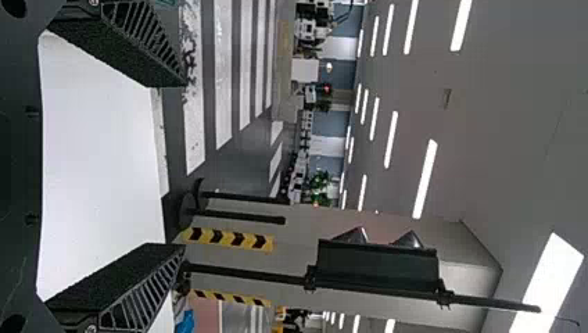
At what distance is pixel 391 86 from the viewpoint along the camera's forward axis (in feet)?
22.85

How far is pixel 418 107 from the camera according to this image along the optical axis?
495.0cm

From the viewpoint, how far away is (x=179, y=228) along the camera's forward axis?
101.86 inches

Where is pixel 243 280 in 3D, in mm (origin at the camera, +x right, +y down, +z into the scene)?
(-461, 1054, 2725)

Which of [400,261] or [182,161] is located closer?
[400,261]

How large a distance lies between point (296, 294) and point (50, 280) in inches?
99.30

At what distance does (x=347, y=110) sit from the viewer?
14575 millimetres

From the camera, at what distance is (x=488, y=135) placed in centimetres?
280.2

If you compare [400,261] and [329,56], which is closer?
[400,261]

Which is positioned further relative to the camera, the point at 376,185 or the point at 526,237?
the point at 376,185

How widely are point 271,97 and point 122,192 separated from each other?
239.48 inches

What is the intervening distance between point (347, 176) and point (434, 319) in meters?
10.21

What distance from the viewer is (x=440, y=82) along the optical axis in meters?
4.09

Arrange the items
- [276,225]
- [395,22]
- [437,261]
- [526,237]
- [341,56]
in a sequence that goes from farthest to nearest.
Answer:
[341,56]
[395,22]
[276,225]
[526,237]
[437,261]

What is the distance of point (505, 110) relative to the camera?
258.6 centimetres

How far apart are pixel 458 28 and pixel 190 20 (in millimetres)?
3132

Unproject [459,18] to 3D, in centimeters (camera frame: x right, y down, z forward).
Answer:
(200.0, -177.1, 360.1)

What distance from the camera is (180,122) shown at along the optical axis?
94.84 inches

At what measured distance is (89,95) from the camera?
46.4 cm

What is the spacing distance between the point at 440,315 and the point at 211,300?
212.6 centimetres

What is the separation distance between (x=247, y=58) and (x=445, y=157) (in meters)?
2.92

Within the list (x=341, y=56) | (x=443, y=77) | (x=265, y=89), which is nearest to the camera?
(x=443, y=77)

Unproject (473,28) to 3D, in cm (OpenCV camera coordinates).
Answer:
(198.3, -151.3, 329.4)
